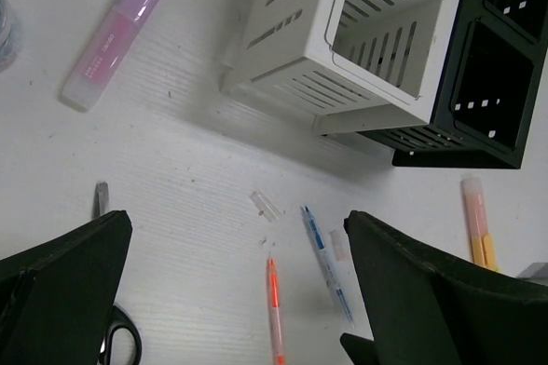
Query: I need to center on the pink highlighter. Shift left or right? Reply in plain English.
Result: Left, no doubt.
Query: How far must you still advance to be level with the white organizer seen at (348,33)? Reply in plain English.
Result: 214 mm forward.
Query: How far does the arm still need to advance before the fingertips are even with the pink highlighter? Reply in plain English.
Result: 162 mm along the approach axis.
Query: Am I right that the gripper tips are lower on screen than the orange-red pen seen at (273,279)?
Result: No.
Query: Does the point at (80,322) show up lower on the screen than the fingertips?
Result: Yes.
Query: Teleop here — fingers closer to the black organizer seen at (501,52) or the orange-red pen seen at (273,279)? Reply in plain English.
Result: The orange-red pen.
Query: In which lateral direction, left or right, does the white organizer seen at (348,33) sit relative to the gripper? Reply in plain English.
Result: It's right for the white organizer seen at (348,33).
